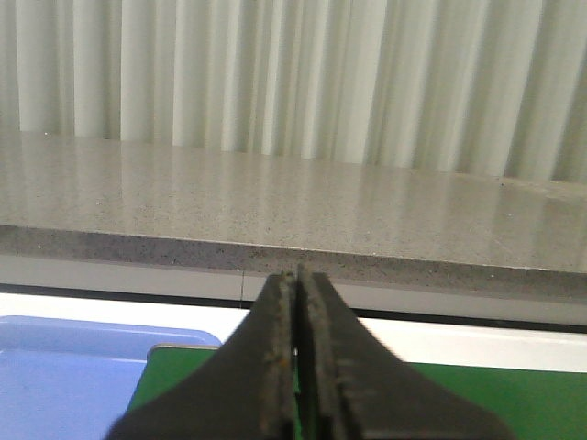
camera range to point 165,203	0.70 meters
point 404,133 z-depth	1.08 meters
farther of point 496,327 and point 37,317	point 496,327
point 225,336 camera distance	0.54 meters
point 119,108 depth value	1.13 meters
